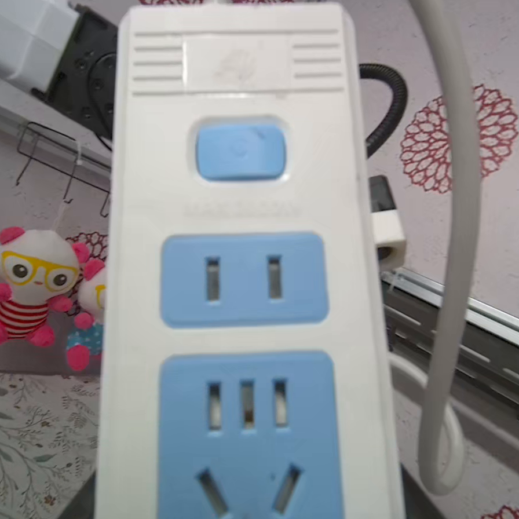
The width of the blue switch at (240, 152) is 1.2cm.
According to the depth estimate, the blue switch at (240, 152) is 8.6cm from the camera.
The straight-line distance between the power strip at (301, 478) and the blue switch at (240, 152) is 6.4cm.
